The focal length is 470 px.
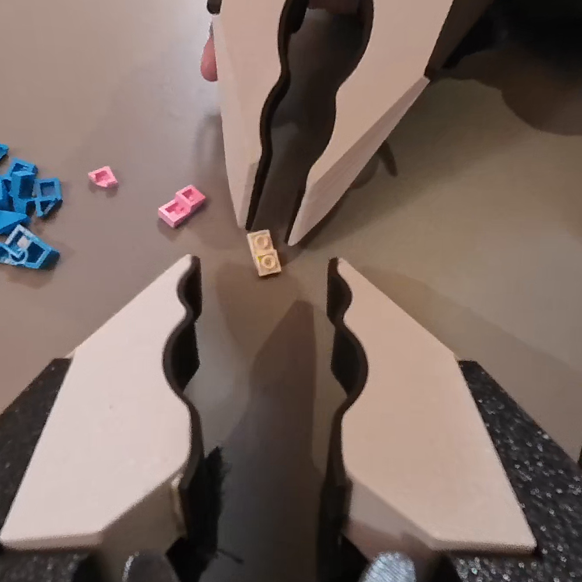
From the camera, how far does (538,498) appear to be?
0.226 ft

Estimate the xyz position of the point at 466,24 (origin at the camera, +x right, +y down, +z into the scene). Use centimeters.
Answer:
(4.8, -7.4, 13.7)

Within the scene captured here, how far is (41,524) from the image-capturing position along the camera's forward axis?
0.061m

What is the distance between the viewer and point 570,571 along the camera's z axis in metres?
0.060

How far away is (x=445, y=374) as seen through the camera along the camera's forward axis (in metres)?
0.092

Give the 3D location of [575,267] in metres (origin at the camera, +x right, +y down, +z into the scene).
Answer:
(0.110, -0.008, 0.189)

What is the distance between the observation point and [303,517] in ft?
0.453

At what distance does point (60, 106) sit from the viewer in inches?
7.12

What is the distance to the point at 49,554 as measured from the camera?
0.058 meters

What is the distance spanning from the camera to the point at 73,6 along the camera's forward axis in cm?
20.2

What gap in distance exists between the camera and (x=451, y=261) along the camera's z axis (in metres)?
0.182
